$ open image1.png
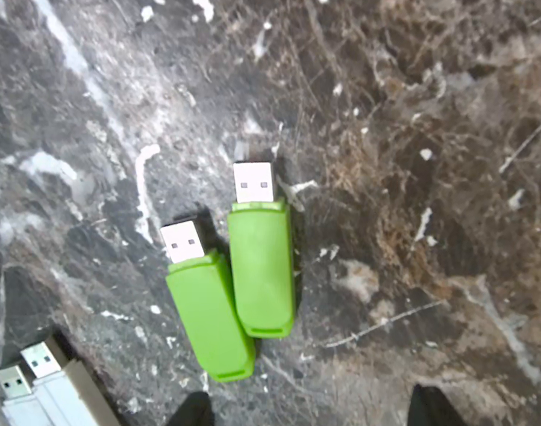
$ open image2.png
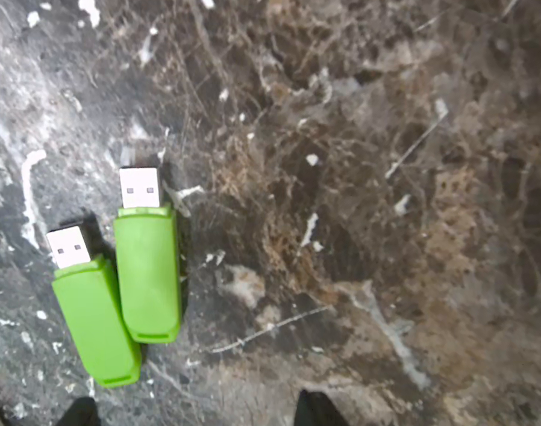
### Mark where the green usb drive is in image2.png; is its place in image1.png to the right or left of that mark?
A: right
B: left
A: right

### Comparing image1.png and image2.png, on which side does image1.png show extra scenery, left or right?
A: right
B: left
B: left

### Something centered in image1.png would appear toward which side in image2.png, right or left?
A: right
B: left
B: left

